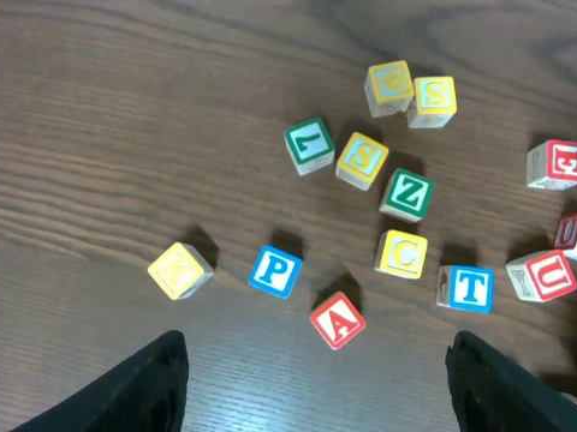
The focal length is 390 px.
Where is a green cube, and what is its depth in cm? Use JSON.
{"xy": [307, 138], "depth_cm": 29.2}
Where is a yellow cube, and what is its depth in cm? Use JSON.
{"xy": [363, 156], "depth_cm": 29.0}
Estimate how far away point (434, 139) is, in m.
0.325
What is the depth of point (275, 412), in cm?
29.1
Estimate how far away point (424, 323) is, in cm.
30.1
